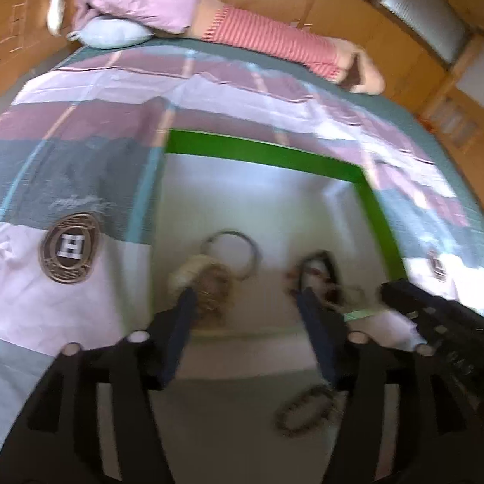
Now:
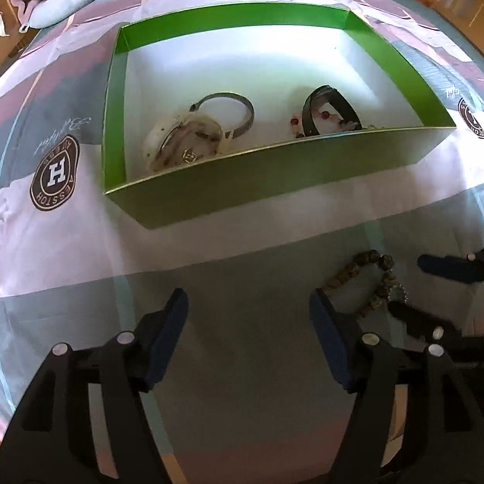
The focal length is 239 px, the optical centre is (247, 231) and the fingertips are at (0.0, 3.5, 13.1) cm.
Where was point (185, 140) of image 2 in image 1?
[203, 279]
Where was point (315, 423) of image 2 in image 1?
out of view
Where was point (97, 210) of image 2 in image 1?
[110, 310]
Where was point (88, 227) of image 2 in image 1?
[98, 319]
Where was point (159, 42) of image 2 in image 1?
[199, 156]
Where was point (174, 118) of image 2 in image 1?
[201, 263]
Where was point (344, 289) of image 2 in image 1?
[298, 412]
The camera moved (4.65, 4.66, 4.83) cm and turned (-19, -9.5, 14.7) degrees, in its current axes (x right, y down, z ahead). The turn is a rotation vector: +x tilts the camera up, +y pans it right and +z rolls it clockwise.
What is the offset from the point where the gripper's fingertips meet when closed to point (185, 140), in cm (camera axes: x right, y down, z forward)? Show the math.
Same point in image 1: (203, 279)
Lens distortion: too large to triangulate
Depth by eye ≈ 16.2 cm
Right of the camera ≈ -4.5 cm
Down from the camera ≈ -6.6 cm
From the fingertips = (right, down, depth) − fingertips = (-4.5, -6.6, 16.2) − (0.0, 3.5, 13.1) = (-4.5, -10.1, 3.1) cm
Would closing now pinch that exact spot? no
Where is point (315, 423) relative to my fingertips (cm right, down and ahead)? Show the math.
Same point in image 1: out of view, so can't triangulate
Depth by eye ≈ 13.8 cm
Right of the camera ≈ 5.4 cm
Down from the camera ≈ 15.2 cm
From the fingertips = (right, down, depth) − fingertips = (5.4, 15.2, 13.8) − (0.0, 3.5, 13.1) = (5.4, 11.7, 0.7) cm
Would closing now pinch that exact spot? no
